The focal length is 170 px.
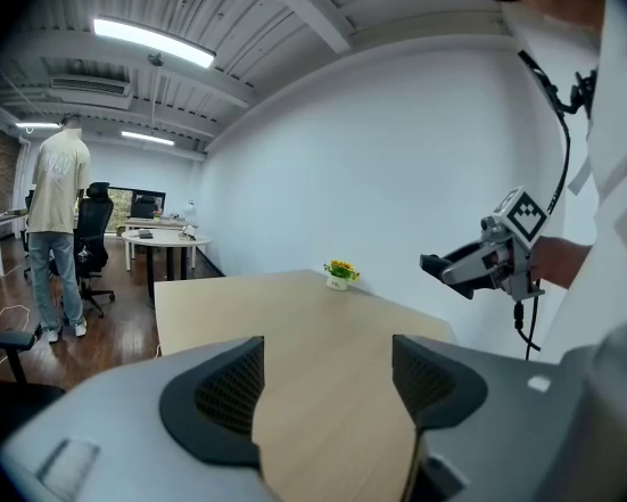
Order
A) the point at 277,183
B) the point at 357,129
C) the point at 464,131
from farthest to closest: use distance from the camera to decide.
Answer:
1. the point at 277,183
2. the point at 357,129
3. the point at 464,131

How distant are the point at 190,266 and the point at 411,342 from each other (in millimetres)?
3615

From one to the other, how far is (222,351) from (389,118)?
1.325 metres

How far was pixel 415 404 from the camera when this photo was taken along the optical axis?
5.5cm

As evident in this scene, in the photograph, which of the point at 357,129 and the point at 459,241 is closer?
the point at 459,241

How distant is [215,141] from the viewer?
333.1 centimetres

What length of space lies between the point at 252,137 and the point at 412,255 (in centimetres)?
250.3

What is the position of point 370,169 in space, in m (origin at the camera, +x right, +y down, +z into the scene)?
(0.348, -0.522, 0.989)

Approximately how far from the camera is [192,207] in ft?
4.903

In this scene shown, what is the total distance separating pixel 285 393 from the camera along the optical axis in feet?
0.952

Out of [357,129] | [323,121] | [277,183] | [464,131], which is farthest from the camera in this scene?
[277,183]

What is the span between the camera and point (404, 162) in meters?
0.842

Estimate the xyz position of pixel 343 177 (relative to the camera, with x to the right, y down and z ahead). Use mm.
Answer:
(197, -516, 1129)

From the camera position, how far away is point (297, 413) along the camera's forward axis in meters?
0.246

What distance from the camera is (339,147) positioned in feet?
3.773

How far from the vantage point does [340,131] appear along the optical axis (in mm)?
1146

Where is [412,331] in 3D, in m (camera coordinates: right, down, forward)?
(0.399, 0.331, 0.588)

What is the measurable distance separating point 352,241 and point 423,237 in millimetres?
438

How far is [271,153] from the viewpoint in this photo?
69.27 inches

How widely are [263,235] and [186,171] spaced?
427.7 centimetres

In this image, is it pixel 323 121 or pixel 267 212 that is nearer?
pixel 323 121

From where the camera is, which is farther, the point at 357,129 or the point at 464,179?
the point at 357,129

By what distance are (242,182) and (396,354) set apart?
2.526 metres
